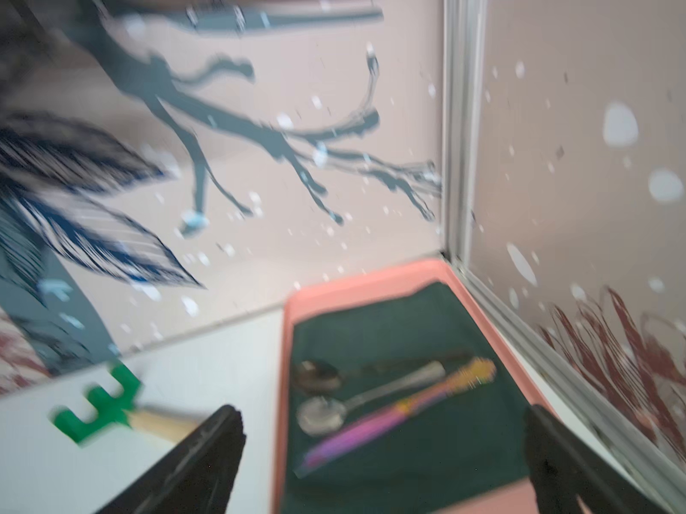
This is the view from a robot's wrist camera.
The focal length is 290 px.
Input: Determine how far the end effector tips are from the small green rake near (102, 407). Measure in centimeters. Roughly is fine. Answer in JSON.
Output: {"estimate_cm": 39}
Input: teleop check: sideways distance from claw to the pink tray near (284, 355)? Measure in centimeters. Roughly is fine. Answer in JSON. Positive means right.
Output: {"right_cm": -12}
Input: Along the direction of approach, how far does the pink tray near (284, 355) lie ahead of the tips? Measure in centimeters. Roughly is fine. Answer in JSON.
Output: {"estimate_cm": 21}
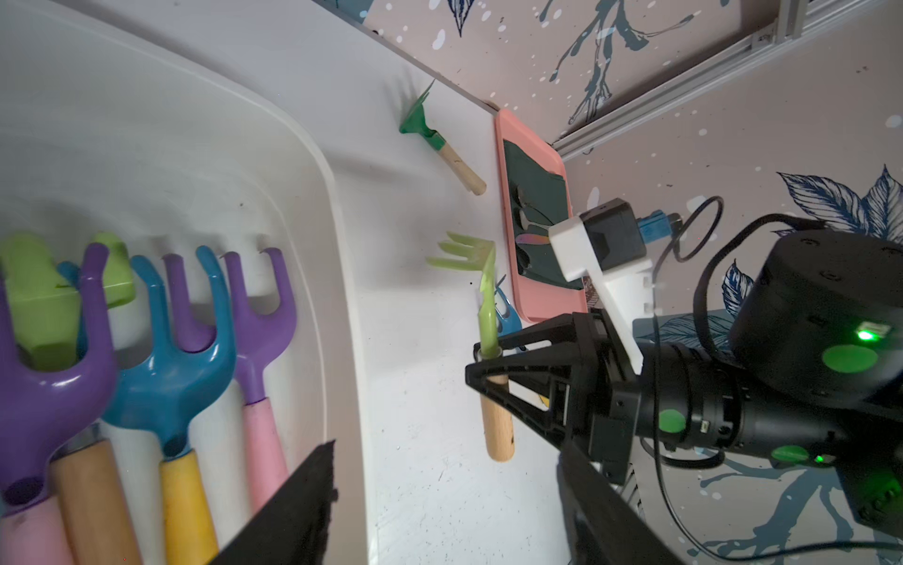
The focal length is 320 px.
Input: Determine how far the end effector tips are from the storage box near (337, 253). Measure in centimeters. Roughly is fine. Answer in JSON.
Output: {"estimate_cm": 16}
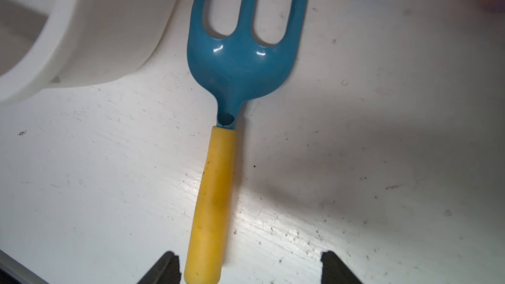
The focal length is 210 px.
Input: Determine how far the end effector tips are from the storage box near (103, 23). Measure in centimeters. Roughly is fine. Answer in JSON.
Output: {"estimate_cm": 11}
